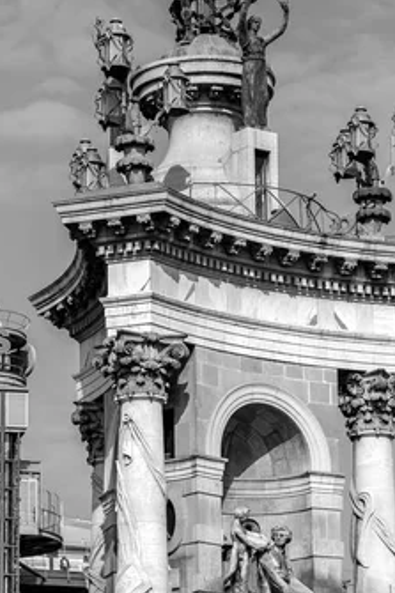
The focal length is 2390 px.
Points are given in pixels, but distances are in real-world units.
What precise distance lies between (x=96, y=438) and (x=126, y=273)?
16.9 feet

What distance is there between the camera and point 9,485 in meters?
63.2

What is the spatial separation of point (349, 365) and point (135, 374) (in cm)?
593

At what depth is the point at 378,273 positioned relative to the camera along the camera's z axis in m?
49.3

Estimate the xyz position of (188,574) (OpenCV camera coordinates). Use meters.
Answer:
(-0.17, 5.31, 45.47)

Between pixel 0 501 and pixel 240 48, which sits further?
pixel 0 501

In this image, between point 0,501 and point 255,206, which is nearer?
point 255,206

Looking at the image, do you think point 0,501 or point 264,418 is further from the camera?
point 0,501

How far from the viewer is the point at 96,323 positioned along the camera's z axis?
48421mm

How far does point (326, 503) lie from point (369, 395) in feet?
7.99

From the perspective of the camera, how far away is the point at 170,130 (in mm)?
51001

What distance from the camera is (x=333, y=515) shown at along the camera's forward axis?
48.1 meters

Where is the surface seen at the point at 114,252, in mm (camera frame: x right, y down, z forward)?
(-1597, -849, 45843)

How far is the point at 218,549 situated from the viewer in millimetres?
46012

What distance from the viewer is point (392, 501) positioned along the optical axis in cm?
4828

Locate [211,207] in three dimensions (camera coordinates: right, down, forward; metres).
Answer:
(0.28, -1.72, 46.40)

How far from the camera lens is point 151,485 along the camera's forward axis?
4412 cm

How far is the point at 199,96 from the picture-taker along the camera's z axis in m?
50.6

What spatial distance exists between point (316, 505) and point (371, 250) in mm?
5369

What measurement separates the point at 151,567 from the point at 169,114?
10412mm

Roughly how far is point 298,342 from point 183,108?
5.28m
